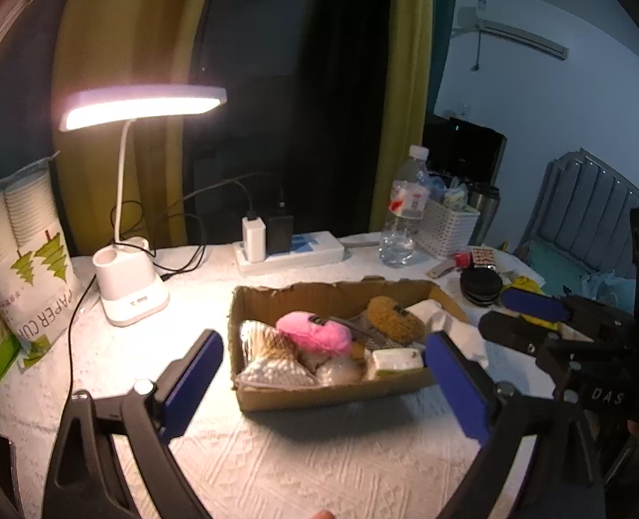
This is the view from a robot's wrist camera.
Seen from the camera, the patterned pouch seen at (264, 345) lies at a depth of 228 mm.
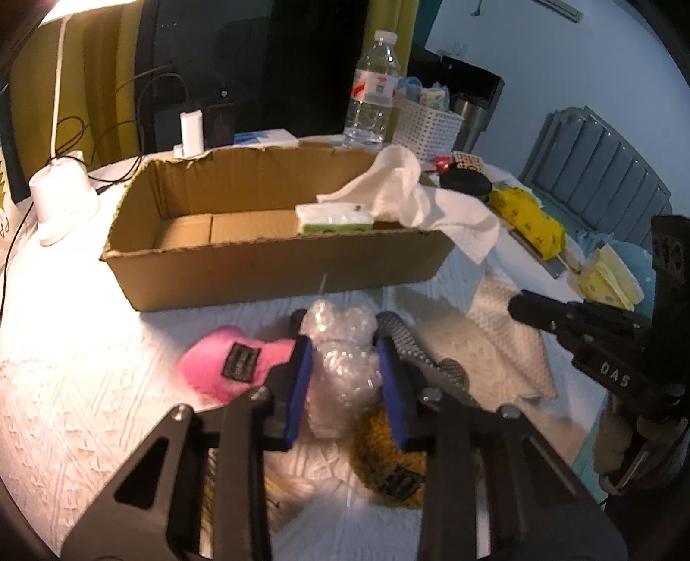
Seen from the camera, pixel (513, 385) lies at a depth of 174 mm.
